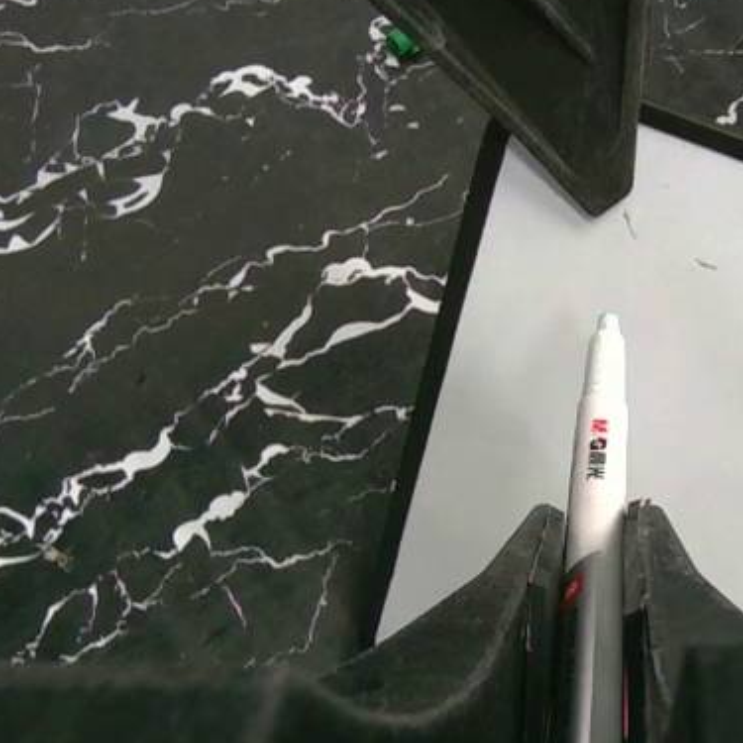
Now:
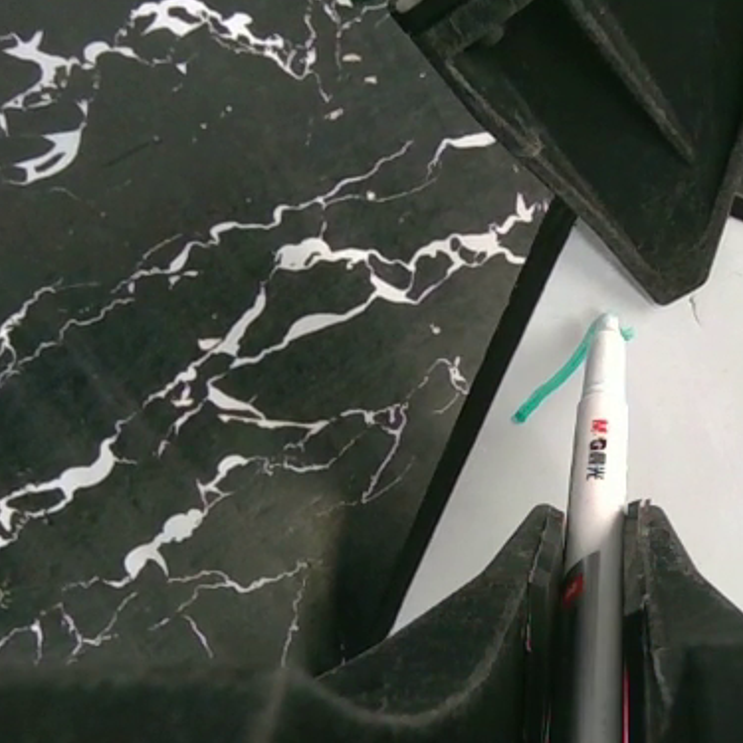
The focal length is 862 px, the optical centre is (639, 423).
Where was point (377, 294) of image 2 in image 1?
[412, 305]
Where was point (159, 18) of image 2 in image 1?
[234, 83]
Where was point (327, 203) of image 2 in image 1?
[370, 228]
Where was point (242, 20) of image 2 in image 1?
[304, 82]
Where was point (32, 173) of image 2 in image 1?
[121, 209]
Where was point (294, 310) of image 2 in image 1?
[336, 319]
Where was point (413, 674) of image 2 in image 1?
on the gripper
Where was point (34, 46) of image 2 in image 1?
[131, 110]
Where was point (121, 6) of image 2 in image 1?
[204, 76]
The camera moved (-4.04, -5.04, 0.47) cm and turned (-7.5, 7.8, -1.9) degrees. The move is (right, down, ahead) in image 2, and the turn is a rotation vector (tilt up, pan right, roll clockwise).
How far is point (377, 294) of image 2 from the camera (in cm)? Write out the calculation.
In image 1: (412, 305)
Lens distortion: small
Corrected for the turn = (412, 305) rotated by (7.5, -7.8, 1.9) degrees = (279, 168)
Disparity in y = 168 - 294 = -126 px
Pixels from centre = 168 - 423 = -255 px
Depth = (focal length * move down - pixels from centre * move ahead) / disparity = (862 * (-5.04) - (-255) * 0.47) / (-126) = (-4344.48 - (-119.85)) / (-126) = -4224.63 / (-126) = 33.5 cm
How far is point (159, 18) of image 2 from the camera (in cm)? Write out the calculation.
In image 1: (234, 83)
Lens distortion: small
Corrected for the turn = (234, 83) rotated by (7.5, -7.8, 1.9) degrees = (61, -108)
Disparity in y = -108 - 18 = -126 px
Pixels from centre = -108 - 423 = -531 px
Depth = (focal length * move down - pixels from centre * move ahead) / disparity = (862 * (-5.04) - (-531) * 0.47) / (-126) = (-4344.48 - (-249.57)) / (-126) = -4094.91 / (-126) = 32.5 cm
